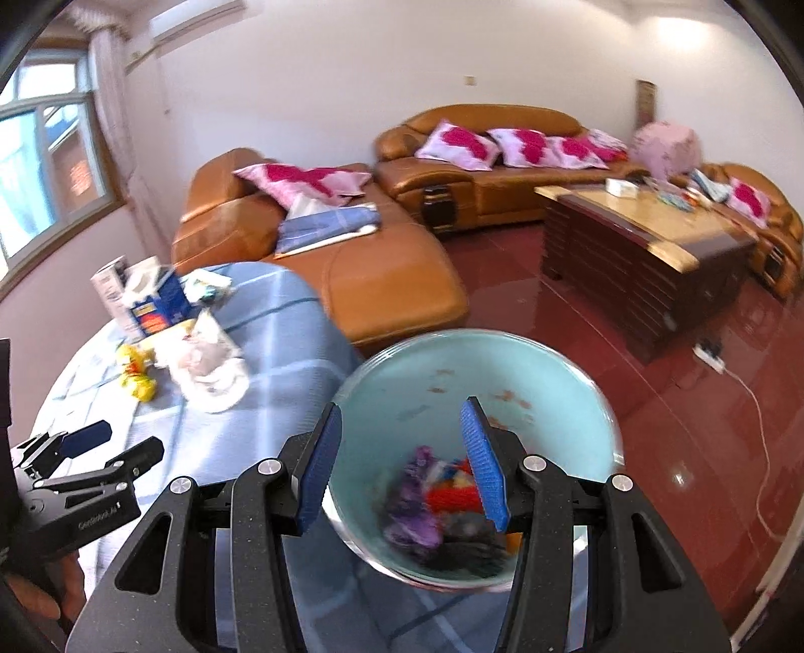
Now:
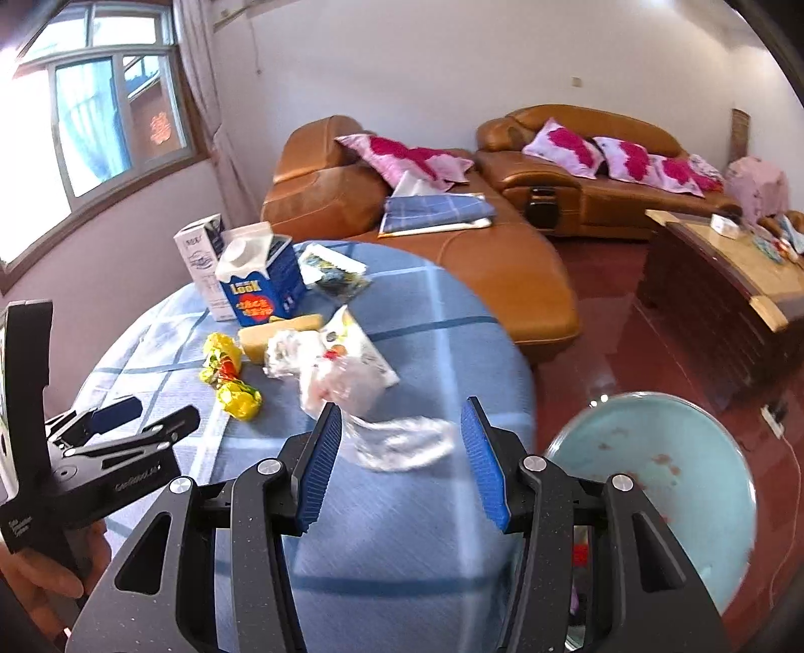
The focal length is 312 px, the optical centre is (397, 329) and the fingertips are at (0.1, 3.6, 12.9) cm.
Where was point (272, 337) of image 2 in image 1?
[157, 339]
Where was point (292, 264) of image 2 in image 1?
[177, 287]
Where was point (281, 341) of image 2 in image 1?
[163, 340]
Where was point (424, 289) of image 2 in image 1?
[269, 288]
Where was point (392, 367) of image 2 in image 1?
[237, 346]
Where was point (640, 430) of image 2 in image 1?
[472, 369]
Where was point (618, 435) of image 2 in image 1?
[444, 376]
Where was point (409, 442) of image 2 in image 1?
[234, 390]
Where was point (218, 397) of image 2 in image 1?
[128, 389]
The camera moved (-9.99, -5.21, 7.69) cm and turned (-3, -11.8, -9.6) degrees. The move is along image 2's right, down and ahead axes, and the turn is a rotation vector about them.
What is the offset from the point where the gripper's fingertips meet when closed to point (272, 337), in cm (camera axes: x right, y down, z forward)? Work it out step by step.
In image 1: (157, 339)
Lens distortion: too large to triangulate
Depth ≈ 26.5 cm
Right of the camera ≈ -11.3 cm
Down from the camera ≈ 0.7 cm
From the fingertips = (right, down, depth) − fingertips = (-11.3, 0.7, 26.5) − (0.1, 3.6, 12.9) = (-11.4, -2.9, 13.6) cm
Is that point where the fingertips would close? no
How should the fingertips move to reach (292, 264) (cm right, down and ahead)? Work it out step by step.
In image 1: (177, 287)
Lens distortion: too large to triangulate
Depth ≈ 34.1 cm
Right of the camera ≈ -12.2 cm
Down from the camera ≈ -7.5 cm
From the fingertips = (right, down, depth) − fingertips = (-12.2, -7.5, 34.1) − (0.1, 3.6, 12.9) = (-12.3, -11.1, 21.2) cm
Is that point where the fingertips would close? no
